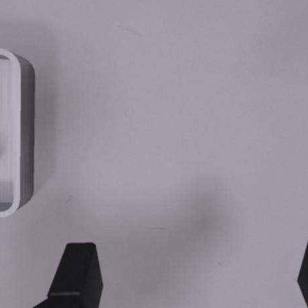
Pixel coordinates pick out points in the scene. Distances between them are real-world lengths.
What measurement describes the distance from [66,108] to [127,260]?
0.400ft

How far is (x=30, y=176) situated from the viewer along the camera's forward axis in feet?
0.760

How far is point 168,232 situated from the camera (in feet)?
0.802

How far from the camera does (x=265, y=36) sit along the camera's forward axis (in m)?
0.227

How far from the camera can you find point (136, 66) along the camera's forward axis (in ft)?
0.751

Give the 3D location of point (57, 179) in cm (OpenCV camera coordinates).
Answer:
(-6.9, 1.8, 23.8)

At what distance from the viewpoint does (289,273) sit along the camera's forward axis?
250 mm

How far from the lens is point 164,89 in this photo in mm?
231

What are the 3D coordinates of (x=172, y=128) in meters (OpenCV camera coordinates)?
(0.014, -0.018, 0.235)

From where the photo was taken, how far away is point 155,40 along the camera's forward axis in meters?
0.227

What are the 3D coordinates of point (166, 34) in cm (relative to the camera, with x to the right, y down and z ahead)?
(0.9, -8.5, 22.6)

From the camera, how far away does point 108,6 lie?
224mm

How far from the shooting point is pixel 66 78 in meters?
0.230

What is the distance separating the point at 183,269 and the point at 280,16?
0.672 feet
